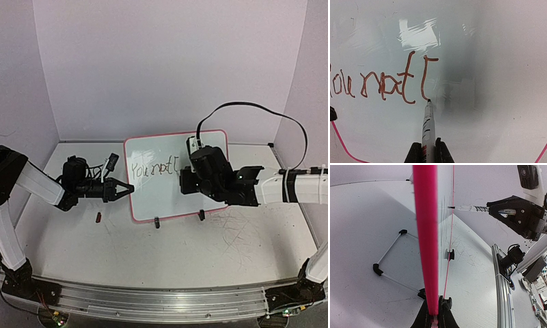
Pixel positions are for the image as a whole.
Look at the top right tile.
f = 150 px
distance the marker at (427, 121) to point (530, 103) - 12.2 cm
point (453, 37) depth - 13.1 cm
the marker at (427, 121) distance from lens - 12.0 cm
